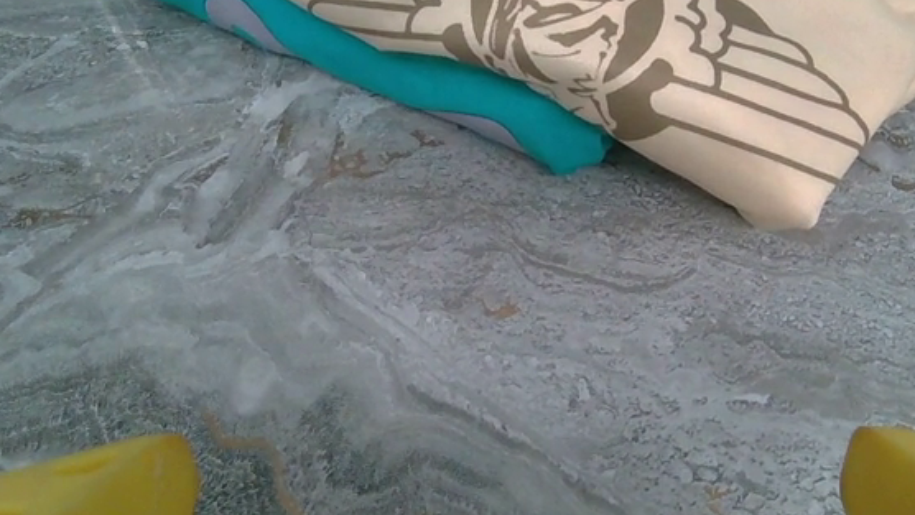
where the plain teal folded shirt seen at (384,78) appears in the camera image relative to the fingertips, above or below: above
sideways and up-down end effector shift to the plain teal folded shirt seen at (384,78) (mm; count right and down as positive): [-42, -25]
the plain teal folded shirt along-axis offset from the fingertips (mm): 139
